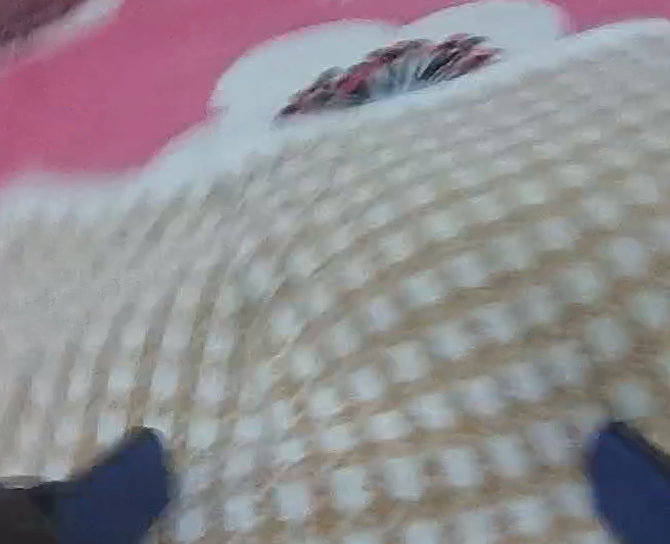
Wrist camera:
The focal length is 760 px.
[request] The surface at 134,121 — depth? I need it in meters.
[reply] 0.393
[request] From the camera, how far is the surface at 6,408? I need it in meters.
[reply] 0.172
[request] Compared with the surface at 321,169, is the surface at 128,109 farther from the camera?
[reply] Yes.
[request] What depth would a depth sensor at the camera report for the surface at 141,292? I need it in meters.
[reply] 0.204
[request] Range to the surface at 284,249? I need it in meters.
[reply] 0.192
